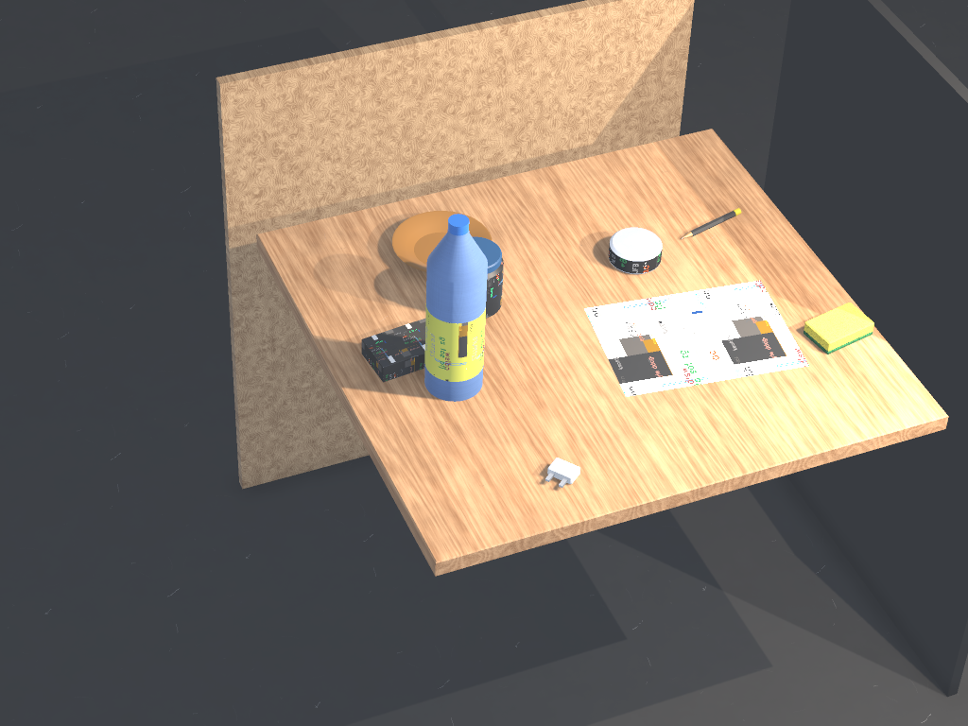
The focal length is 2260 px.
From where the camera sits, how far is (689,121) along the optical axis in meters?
5.135

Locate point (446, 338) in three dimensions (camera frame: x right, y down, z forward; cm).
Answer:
(-5.5, -3.5, 330.6)

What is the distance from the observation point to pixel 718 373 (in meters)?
3.452

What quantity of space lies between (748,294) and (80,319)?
5.149 feet

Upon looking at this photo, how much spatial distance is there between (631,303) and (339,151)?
23.16 inches

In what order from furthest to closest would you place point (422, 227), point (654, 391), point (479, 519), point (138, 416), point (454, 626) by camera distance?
point (138, 416)
point (454, 626)
point (422, 227)
point (654, 391)
point (479, 519)

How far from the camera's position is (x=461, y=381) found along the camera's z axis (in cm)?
336.2

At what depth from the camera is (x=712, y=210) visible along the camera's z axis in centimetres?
375.3

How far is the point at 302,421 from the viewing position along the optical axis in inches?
164.20

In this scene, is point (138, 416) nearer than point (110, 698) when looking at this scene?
No

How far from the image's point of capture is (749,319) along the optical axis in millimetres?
3550

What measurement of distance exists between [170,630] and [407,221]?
2.842 feet

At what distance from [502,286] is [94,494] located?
42.27 inches

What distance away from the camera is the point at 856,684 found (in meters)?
3.917

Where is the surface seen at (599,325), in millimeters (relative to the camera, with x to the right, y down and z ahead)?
(181, -58, 3526)

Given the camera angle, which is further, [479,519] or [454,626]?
[454,626]

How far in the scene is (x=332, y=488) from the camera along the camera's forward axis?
4231mm
